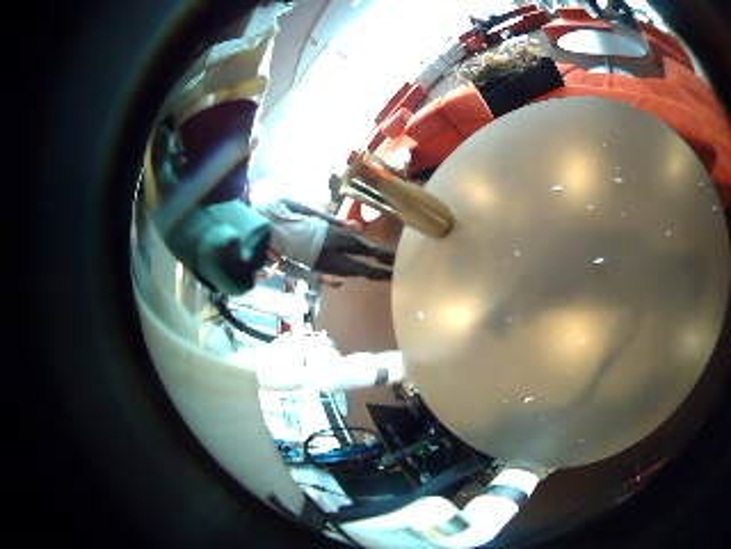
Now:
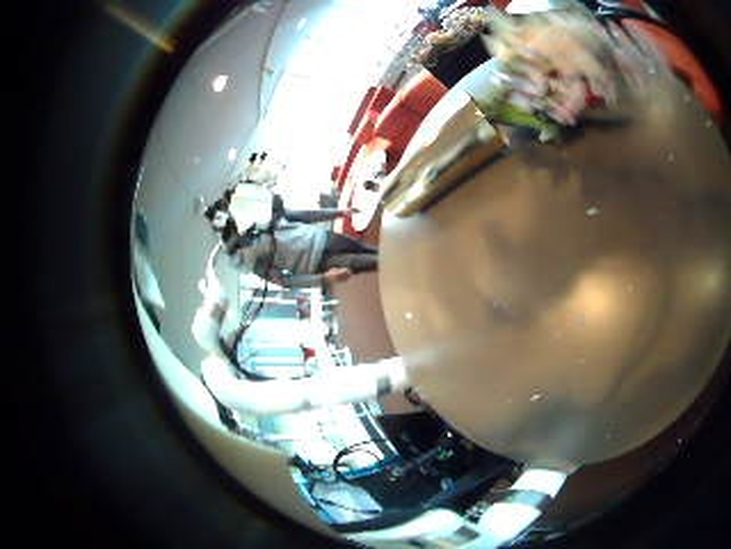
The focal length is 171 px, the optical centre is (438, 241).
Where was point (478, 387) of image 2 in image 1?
[477, 388]
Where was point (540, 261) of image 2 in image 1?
[551, 293]
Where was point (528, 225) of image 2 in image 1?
[548, 263]
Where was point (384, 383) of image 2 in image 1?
[383, 374]
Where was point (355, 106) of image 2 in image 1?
[387, 97]
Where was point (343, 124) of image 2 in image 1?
[372, 112]
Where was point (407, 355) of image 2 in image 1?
[408, 351]
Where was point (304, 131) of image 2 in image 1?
[333, 109]
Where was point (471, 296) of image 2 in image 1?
[488, 309]
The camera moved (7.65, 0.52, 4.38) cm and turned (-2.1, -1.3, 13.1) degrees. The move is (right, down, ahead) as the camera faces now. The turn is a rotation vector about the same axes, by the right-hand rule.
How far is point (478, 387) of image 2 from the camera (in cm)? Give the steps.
In image 1: (477, 388)
Lens distortion: too large to triangulate
Depth ≈ 23.3 cm
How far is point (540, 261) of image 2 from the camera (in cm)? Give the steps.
In image 1: (551, 293)
Lens distortion: too large to triangulate
Depth ≈ 20.4 cm
